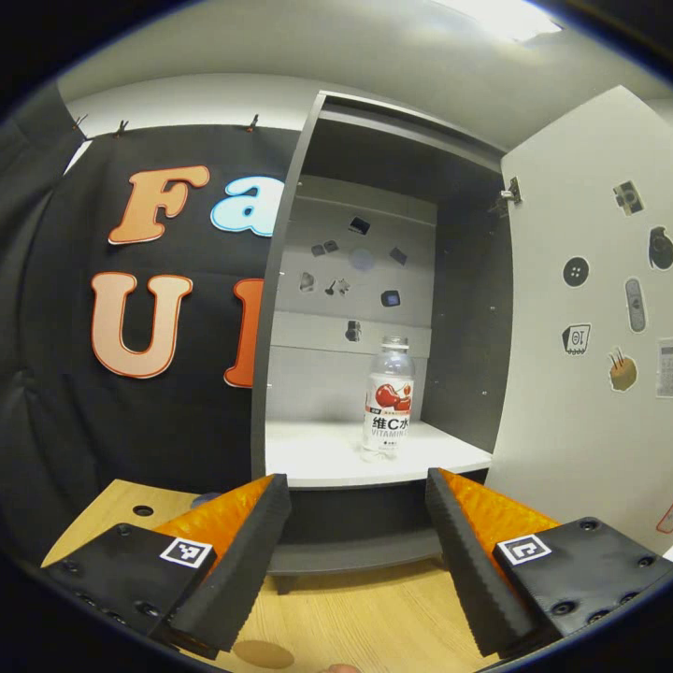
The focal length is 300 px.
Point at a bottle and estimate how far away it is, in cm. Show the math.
Pixel: (391, 372)
Edges: (366, 396), (410, 401)
Size in pixels = sqrt((410 - 366)^2 + (401 - 396)^2) = 44 px
Real size: about 6.1 cm
Depth = focal length * real size / size in pixels = 300 * 6.1 / 44 = 41.6 cm
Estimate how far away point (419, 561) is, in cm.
34.0
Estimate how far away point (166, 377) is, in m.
0.63
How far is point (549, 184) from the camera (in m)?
0.33
